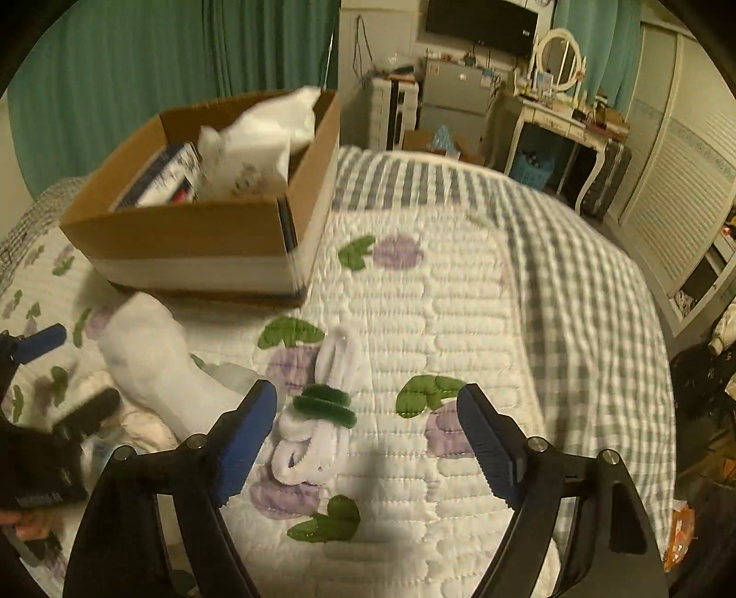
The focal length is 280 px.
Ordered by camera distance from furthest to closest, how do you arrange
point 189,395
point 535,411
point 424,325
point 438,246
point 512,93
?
point 512,93 → point 438,246 → point 424,325 → point 535,411 → point 189,395

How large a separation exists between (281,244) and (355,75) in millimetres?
1952

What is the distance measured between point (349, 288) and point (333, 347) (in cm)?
5.4

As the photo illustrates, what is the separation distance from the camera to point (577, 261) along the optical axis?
0.216 m

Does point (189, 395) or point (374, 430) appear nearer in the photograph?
point (189, 395)

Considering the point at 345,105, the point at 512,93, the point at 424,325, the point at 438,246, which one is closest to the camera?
the point at 424,325

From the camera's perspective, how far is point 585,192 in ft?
4.768

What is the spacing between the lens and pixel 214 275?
0.174 metres

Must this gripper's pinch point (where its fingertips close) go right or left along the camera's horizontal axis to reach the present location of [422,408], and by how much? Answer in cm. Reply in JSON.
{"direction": "right", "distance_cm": 3.3}

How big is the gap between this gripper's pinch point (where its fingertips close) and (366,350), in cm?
6.6

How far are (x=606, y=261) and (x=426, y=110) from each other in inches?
59.19

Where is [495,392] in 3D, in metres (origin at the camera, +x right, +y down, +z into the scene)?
(0.086, 0.057, 0.172)

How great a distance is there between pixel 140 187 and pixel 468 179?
0.339 meters

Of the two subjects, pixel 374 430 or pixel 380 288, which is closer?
pixel 374 430

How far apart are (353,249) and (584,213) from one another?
89.14 inches

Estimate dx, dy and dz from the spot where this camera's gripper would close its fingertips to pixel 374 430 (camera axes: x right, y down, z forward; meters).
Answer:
(0.003, 0.038, 0.033)

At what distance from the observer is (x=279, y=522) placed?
127 mm

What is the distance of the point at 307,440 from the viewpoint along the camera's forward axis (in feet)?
0.494

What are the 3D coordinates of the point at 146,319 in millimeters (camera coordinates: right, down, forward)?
(-132, 7, 130)

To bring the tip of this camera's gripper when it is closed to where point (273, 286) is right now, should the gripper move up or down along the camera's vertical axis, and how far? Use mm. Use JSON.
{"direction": "up", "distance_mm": 52}

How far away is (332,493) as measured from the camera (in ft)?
0.456

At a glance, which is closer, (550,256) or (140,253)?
(140,253)

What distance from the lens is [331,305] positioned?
0.216 m

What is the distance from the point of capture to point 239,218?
134 mm

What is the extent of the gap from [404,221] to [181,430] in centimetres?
24.7

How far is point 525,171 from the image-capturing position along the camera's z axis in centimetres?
144.4

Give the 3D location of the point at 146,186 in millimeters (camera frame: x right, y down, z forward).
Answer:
(-178, -98, 159)
